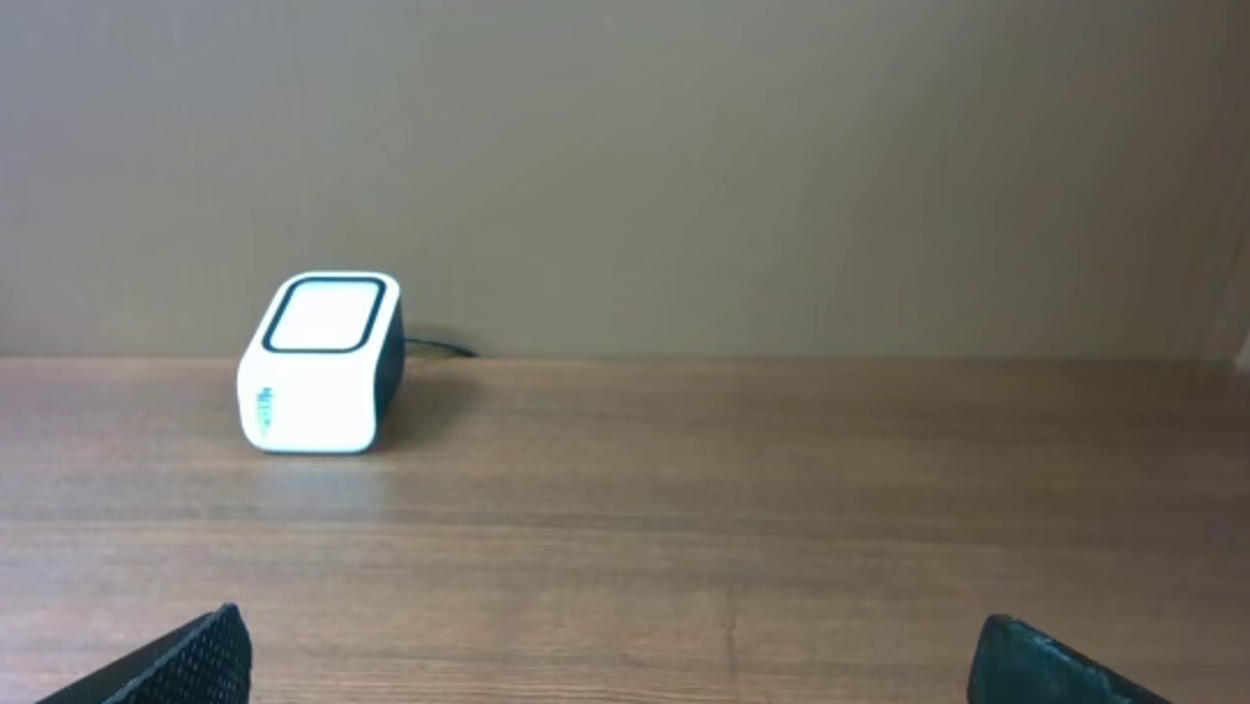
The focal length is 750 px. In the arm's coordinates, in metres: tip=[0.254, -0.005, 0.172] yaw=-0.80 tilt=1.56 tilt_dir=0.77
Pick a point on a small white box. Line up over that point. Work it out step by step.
Small white box: pixel (324, 356)
Spot straight below the gripper: below the picture
Offset right in the picture: about -0.187 m
Offset up in the picture: about 0.373 m
Picture right, in the arm's axes = (cos(yaw), sin(yaw)) = (cos(-0.80), sin(-0.80)) = (0.697, -0.717)
Picture up, in the arm's axes = (-sin(yaw), cos(yaw)) = (0.717, 0.697)
Move = offset right * picture right + offset up * picture up = -0.187 * (0.697, -0.717) + 0.373 * (0.717, 0.697) = (0.137, 0.394) m
New position = tip + move = (0.254, -0.005) + (0.137, 0.394) = (0.391, 0.389) m
Distance to move = sqrt(0.137^2 + 0.394^2) = 0.417 m
Lined up already (within 0.02 m)? 0.417 >= 0.02, so no
